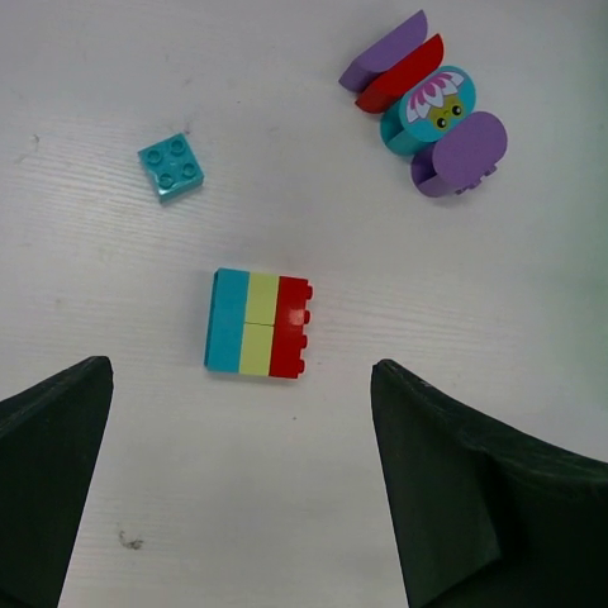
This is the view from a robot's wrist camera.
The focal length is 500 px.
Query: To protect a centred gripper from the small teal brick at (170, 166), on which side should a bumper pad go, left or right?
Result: Left
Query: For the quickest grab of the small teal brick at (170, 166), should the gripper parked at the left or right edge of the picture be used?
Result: Left
